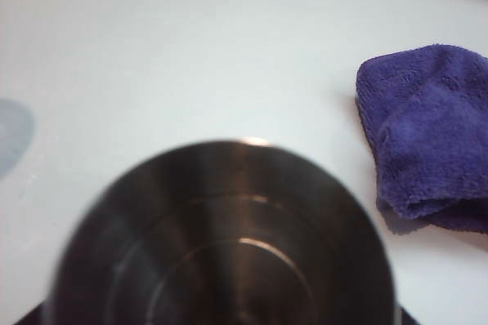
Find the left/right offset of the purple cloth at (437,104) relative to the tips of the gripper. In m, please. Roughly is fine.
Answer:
0.10 metres to the right.
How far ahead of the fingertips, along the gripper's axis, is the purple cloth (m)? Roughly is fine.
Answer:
0.12 metres.
